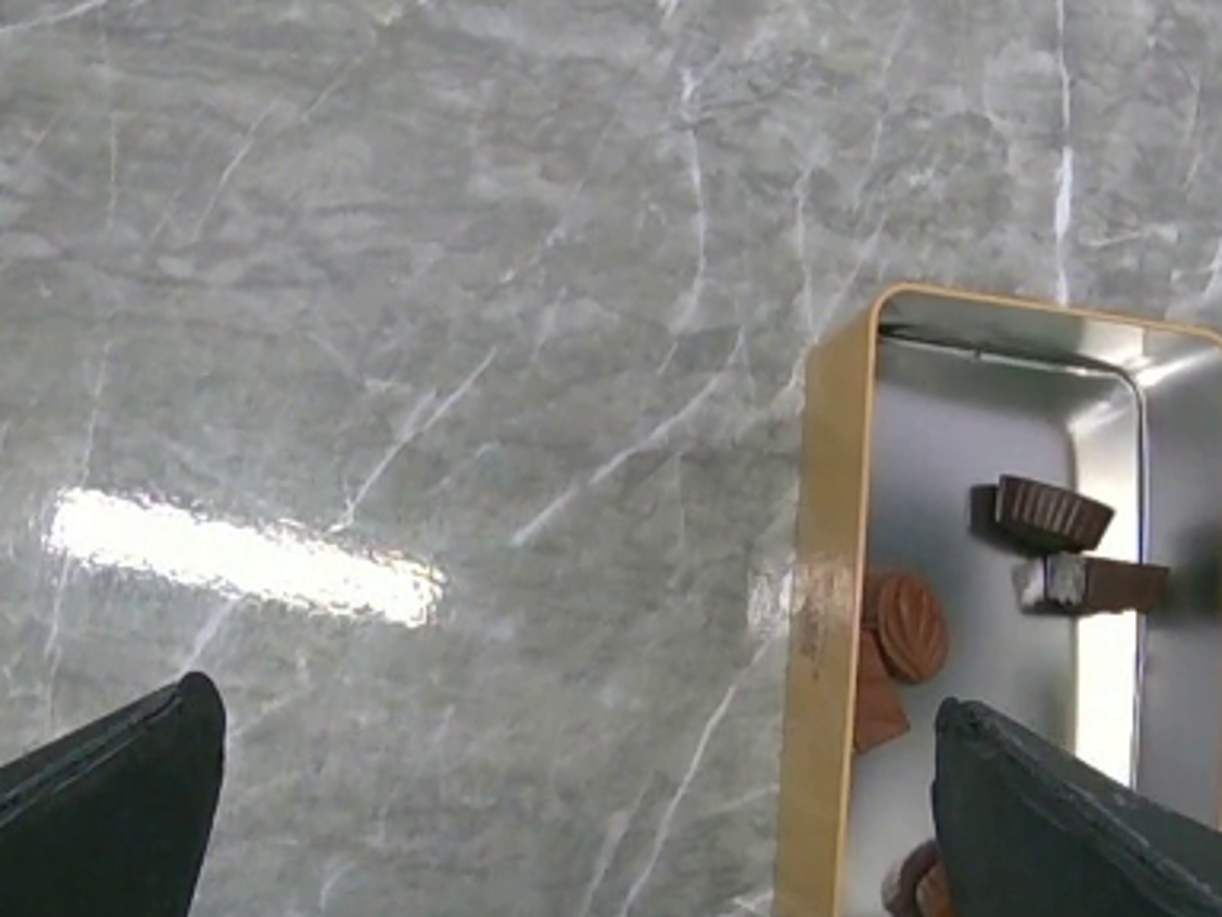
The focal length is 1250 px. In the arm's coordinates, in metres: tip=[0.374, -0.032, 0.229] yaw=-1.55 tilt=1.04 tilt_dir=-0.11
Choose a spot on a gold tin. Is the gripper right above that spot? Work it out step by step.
Gold tin: pixel (819, 756)
Where the gripper would land: (446, 737)
Gap right in the picture ≈ 0.101 m
Gap up in the picture ≈ -0.004 m
Picture right, in the arm's axes = (cos(yaw), sin(yaw)) = (cos(-1.55), sin(-1.55)) = (0.021, -1.000)
Picture up, in the arm's axes = (-sin(yaw), cos(yaw)) = (1.000, 0.021)
Move = gap right × picture right + gap up × picture up = 0.101 × (0.021, -1.000) + (-0.004) × (1.000, 0.021) = (-0.002, -0.101) m
Target = tip + move = (0.374, -0.032) + (-0.002, -0.101) = (0.372, -0.133) m
Distance to move = √((-0.002)² + (-0.101)²) = 0.101 m
Lined up (within 0.02 m)? 0.101 ≥ 0.02, so no
